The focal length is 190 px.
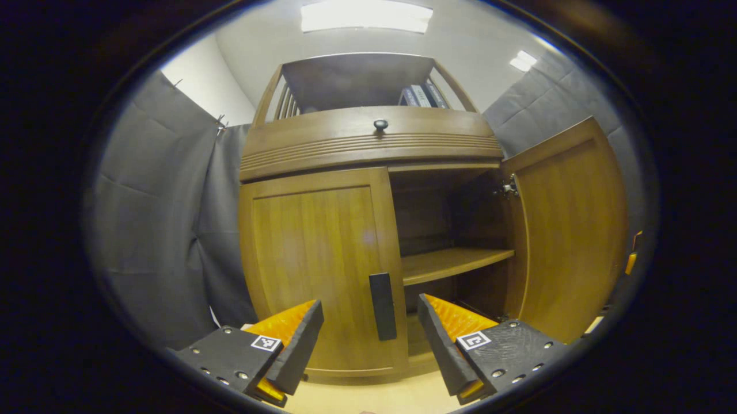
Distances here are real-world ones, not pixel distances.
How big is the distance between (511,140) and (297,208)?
1.351 meters

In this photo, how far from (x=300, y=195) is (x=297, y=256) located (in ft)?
0.405

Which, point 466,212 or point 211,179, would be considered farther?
point 211,179

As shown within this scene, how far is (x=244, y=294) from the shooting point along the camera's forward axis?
0.742 meters

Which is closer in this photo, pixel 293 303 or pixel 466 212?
pixel 293 303

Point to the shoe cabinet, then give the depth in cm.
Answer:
[368, 149], 33.8 cm

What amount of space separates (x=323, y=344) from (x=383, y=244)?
0.281 meters

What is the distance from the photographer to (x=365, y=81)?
0.650m

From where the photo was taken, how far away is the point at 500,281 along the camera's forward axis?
373mm

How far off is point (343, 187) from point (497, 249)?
42.3 cm

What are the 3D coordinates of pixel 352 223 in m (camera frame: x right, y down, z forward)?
(-0.025, 0.027, 0.314)

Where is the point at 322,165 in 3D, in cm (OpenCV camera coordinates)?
(-8.3, -9.4, 32.8)

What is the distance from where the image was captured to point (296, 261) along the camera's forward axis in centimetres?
29.7

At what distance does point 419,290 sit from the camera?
65.2cm

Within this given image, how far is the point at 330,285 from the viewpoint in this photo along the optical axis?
296 millimetres

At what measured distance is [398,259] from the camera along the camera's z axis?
0.307 metres

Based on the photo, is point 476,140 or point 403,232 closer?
point 476,140

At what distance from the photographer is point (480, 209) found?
1.538ft
